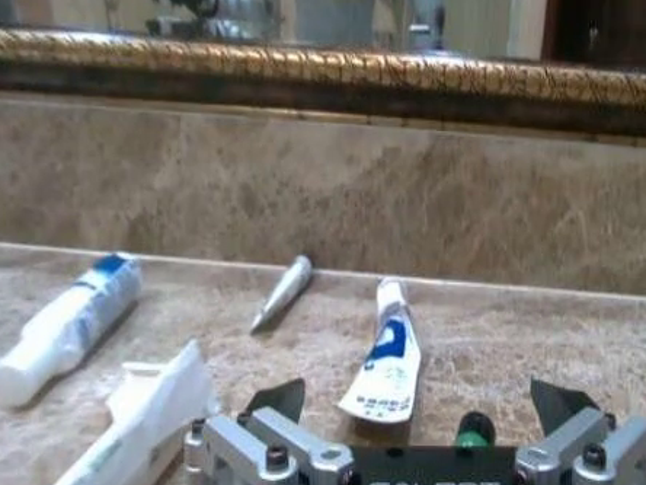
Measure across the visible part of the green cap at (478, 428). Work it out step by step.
Actual span: about 2.2 cm
Edges: (459, 428), (495, 428)
Apparent span = 495 - 459 = 36 px
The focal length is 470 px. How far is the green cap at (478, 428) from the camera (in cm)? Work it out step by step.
Depth = focal length * actual span / apparent span = 470 * 2.2 / 36 = 28.7 cm
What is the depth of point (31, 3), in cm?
174.5
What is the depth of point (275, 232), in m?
0.515
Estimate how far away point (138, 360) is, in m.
0.373
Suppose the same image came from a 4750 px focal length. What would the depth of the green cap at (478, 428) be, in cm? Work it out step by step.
Depth = focal length * actual span / apparent span = 4750 * 2.2 / 36 = 290.3 cm
